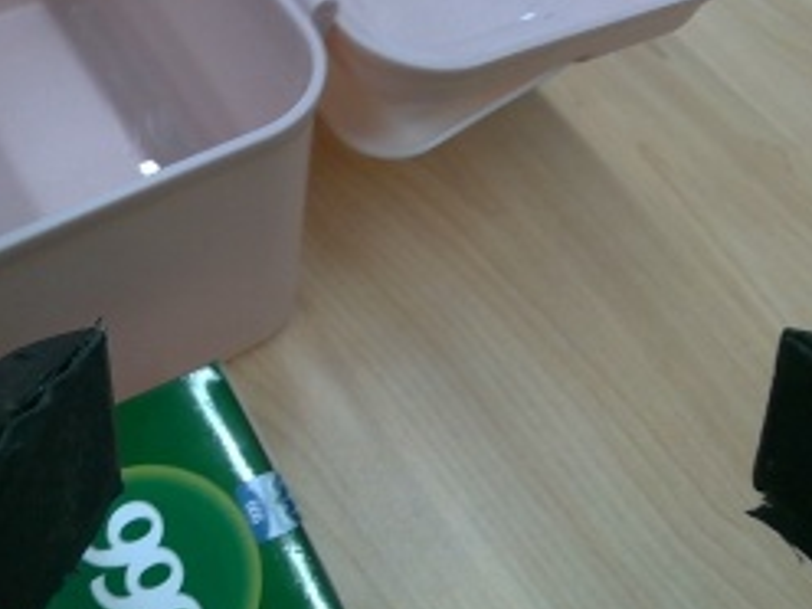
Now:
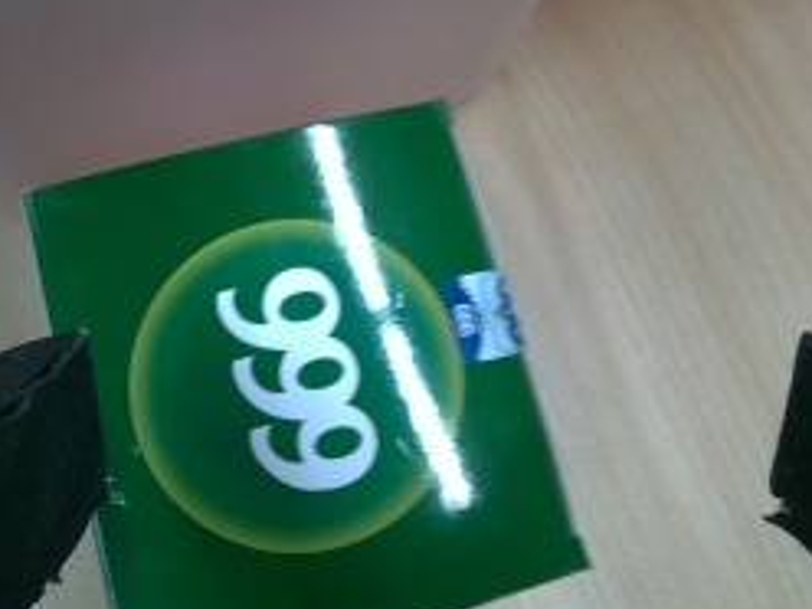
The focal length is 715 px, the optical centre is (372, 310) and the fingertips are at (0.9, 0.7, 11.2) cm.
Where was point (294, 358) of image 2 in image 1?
[134, 568]
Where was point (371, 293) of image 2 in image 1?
[184, 507]
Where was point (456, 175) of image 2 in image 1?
[237, 412]
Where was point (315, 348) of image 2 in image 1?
[149, 558]
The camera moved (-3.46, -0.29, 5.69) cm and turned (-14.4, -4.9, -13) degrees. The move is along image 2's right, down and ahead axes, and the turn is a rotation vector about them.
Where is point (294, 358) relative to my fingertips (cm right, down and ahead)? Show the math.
Match in image 1: (134, 568)
Lens distortion: small
Corrected for the turn = (134, 568) rotated by (14.4, 4.9, 13) degrees = (181, 327)
Shift in x = 181 - 294 = -113 px
Pixels from centre = 181 - 372 = -191 px
Depth = (focal length · move right - pixels from centre · move ahead) / shift = (715 · (-3.46) - (-191) · 5.69) / (-113) = (-2473.9 - (-1086.79)) / (-113) = -1387.11 / (-113) = 12.3 cm
Right of the camera = (x - centre x) · depth / focal length = (294 - 372) · 12.3 / 715 = -1.3 cm
Down from the camera = (y - centre y) · depth / focal length = (358 - 310) · 12.3 / 715 = 0.8 cm
From the fingertips = (right, down, depth) - fingertips = (-1.3, 0.8, 12.3) - (0.9, 0.7, 11.2) = (-2.2, 0.1, 1.1) cm
Would closing now pinch that exact spot? maybe
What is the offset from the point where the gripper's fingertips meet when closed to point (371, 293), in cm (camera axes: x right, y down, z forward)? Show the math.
Match in image 1: (184, 507)
Lens distortion: small
Corrected for the turn = (184, 507) rotated by (14.4, 4.9, 13) degrees = (235, 284)
Shift in x = 235 - 371 = -136 px
Pixels from centre = 235 - 372 = -137 px
Depth = (focal length · move right - pixels from centre · move ahead) / shift = (715 · (-3.46) - (-137) · 5.69) / (-136) = (-2473.9 - (-779.53)) / (-136) = -1694.37 / (-136) = 12.5 cm
Right of the camera = (x - centre x) · depth / focal length = (371 - 372) · 12.5 / 715 = 0.0 cm
Down from the camera = (y - centre y) · depth / focal length = (293 - 310) · 12.5 / 715 = -0.3 cm
From the fingertips = (right, down, depth) - fingertips = (0.0, -0.3, 12.5) - (0.9, 0.7, 11.2) = (-0.9, -1.0, 1.3) cm
Would closing now pinch that exact spot? maybe
